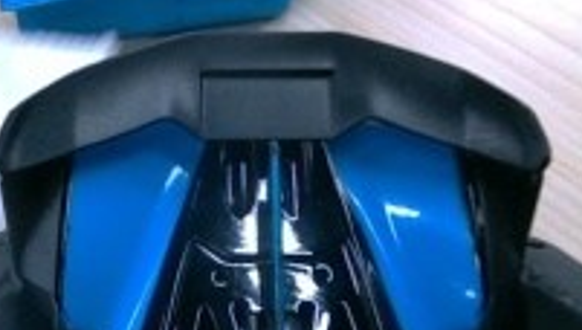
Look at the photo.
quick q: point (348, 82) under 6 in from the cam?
yes
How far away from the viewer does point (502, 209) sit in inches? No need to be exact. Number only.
3
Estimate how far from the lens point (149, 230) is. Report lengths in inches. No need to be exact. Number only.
3
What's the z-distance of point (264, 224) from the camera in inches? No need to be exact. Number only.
3
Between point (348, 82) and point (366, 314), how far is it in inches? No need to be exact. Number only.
1
